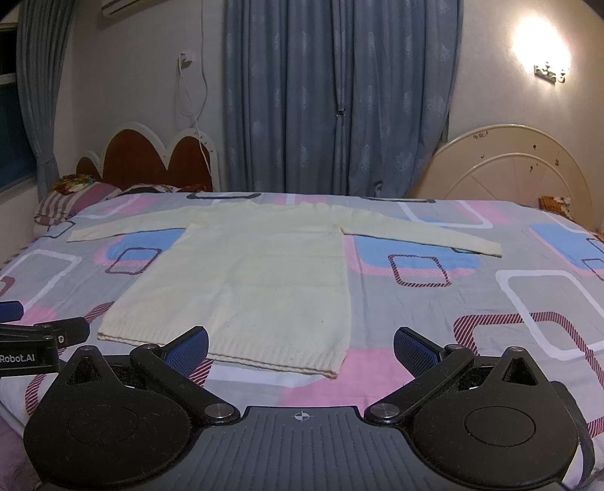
Euclidean distance the surface at [290, 295] to the surface at [342, 266] (cm)	11
the surface at [398, 91] depth (cm)	126
the surface at [290, 295] camera depth (cm)	41
the surface at [244, 64] to the surface at [313, 121] dist (cm)	54
the surface at [112, 117] or the surface at [225, 271] in front	surface at [225, 271]
the surface at [342, 266] observed depth (cm)	47
the surface at [244, 64] z distance from camera (cm)	128
